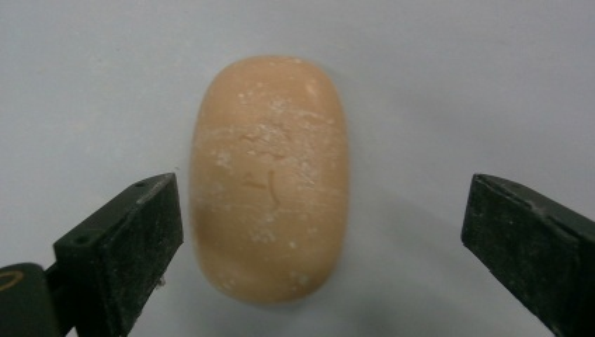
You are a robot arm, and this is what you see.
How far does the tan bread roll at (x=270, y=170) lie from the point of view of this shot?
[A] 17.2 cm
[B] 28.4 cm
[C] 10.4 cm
C

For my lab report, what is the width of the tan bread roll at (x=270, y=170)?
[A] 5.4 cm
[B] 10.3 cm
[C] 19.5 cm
A

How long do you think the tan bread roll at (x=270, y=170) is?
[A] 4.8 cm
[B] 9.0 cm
B

